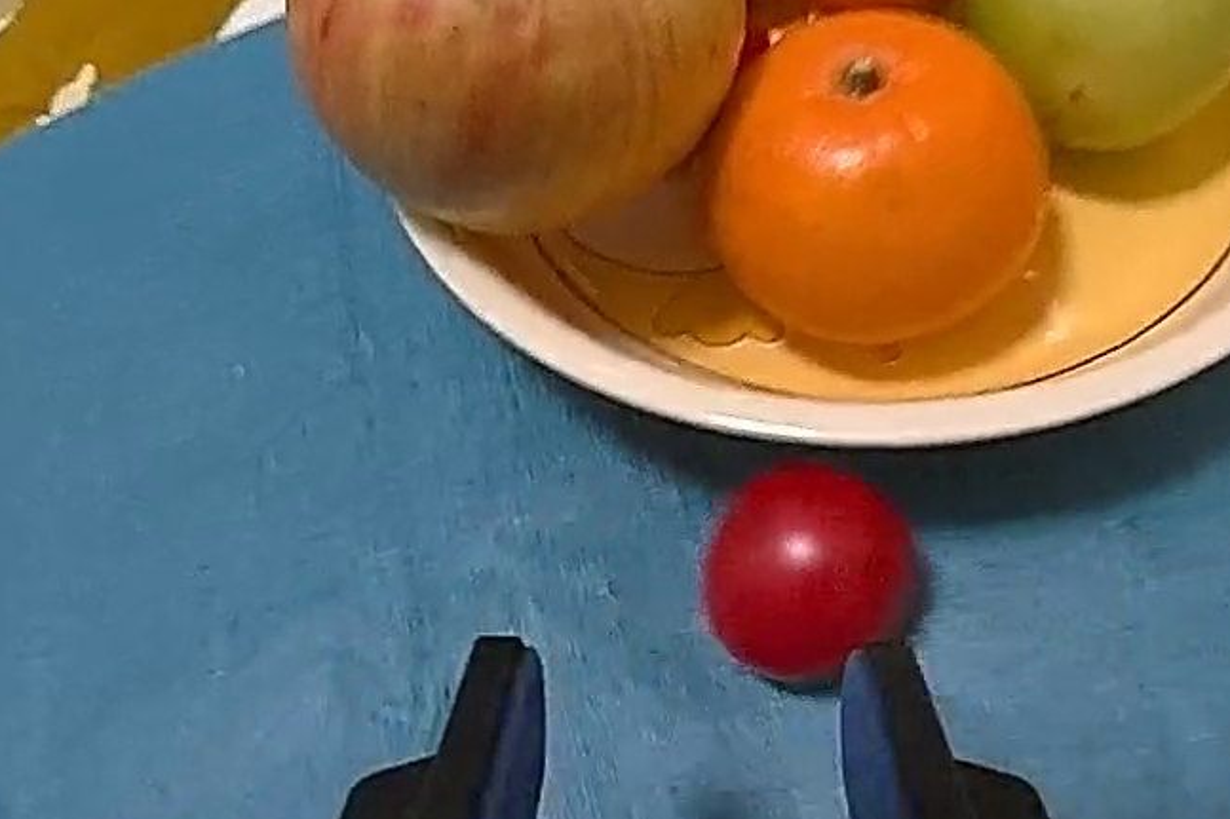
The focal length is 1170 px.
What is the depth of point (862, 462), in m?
0.200
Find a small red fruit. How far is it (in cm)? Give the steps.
Location: (807, 569)
Edge pixels: (720, 641), (892, 503)
Size in pixels = √((892 − 720)² + (641 − 503)²) = 221 px
True size ≈ 3.3 cm
Depth = focal length × true size / size in pixels = 1170 × 3.3 / 221 = 17.5 cm
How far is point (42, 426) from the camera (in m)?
0.240
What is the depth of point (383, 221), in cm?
24.8
